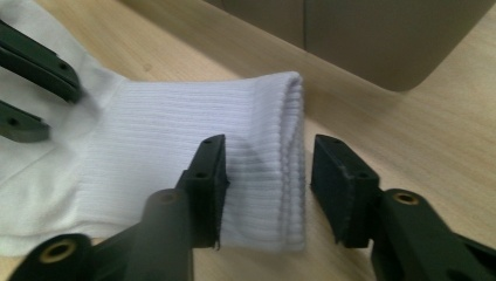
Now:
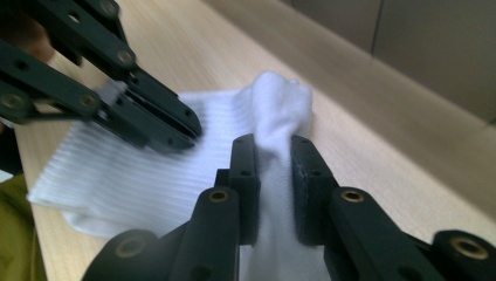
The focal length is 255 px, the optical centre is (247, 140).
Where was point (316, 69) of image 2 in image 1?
[185, 29]
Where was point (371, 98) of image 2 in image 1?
[226, 45]
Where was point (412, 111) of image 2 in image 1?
[256, 50]
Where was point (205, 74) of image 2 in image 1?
[91, 45]
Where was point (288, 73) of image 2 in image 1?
[162, 35]
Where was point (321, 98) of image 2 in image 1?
[188, 51]
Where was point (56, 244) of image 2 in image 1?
out of view
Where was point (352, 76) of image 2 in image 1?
[213, 30]
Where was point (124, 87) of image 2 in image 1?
moved
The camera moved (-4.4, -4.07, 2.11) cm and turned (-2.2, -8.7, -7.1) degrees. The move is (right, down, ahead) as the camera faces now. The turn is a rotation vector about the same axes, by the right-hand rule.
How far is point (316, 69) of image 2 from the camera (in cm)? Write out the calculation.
Match in image 1: (185, 29)
Lens distortion: small
With the camera's turn undone = (185, 29) rotated by (2.2, 8.7, 7.1) degrees = (239, 15)
Parallax in x = 239 - 316 = -77 px
Pixels from centre = 239 - 247 = -8 px
Depth = (focal length * move right - pixels from centre * move ahead) / parallax = (255 * (-4.4) - (-8) * 2.11) / (-77) = (-1122 - (-16.88)) / (-77) = -1105.12 / (-77) = 14.4 cm
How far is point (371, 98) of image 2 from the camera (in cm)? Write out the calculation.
Match in image 1: (226, 45)
Lens distortion: small
With the camera's turn undone = (226, 45) rotated by (2.2, 8.7, 7.1) degrees = (277, 34)
Parallax in x = 277 - 371 = -94 px
Pixels from centre = 277 - 247 = 30 px
Depth = (focal length * move right - pixels from centre * move ahead) / parallax = (255 * (-4.4) - 30 * 2.11) / (-94) = (-1122 - 63.3) / (-94) = -1185.3 / (-94) = 12.6 cm
